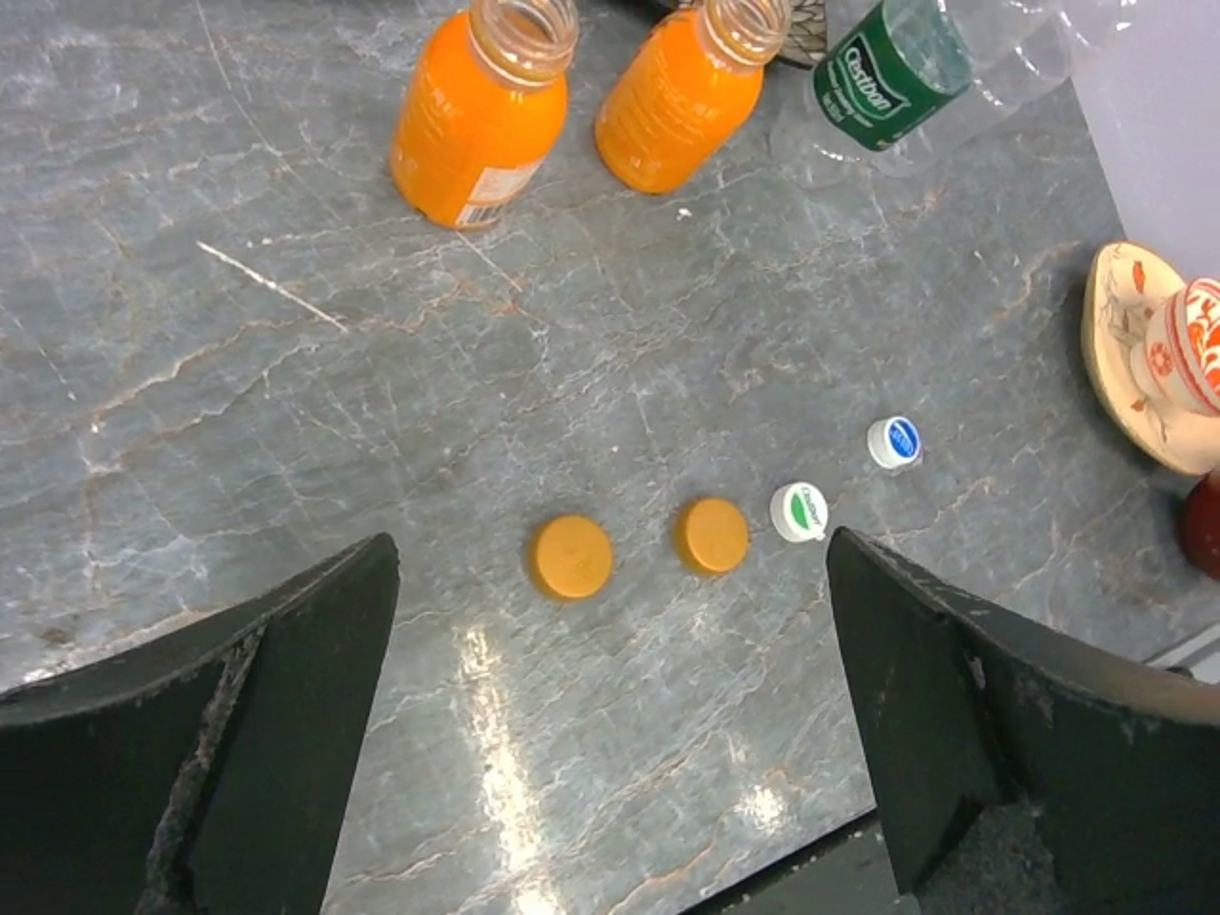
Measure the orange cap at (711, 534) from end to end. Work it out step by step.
Actual size ≈ 3.9 cm
Endpoints: (711, 498), (711, 574)
Size in the image = 574 - 498 = 76 px
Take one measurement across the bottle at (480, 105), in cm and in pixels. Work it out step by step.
Actual size ≈ 6.3 cm
Endpoints: (410, 85), (560, 128)
Size in the image = √((560 - 410)² + (128 - 85)²) = 156 px
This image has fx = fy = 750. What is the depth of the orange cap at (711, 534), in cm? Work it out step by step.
Distance = focal length · actual size / size in the image = 750 · 3.9 / 76 = 38.5 cm
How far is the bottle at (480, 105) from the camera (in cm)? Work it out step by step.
Distance = focal length · actual size / size in the image = 750 · 6.3 / 156 = 30.3 cm
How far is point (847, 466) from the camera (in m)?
0.45
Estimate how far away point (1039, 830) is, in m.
0.08
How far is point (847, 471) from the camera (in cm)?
45.1
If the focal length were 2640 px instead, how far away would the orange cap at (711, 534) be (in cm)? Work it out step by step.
Distance = focal length · actual size / size in the image = 2640 · 3.9 / 76 = 135.5 cm
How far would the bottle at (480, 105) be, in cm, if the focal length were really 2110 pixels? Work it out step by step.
Distance = focal length · actual size / size in the image = 2110 · 6.3 / 156 = 85.2 cm
